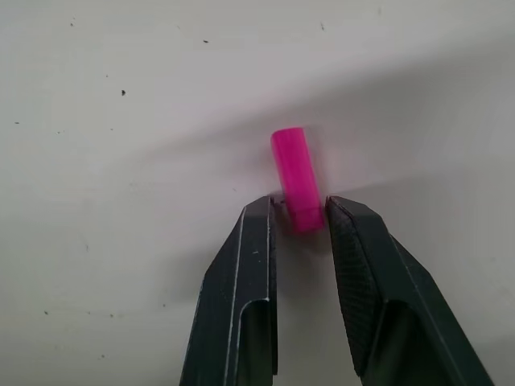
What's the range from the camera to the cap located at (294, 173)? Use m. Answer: 0.092
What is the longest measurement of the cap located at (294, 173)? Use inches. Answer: 1.2
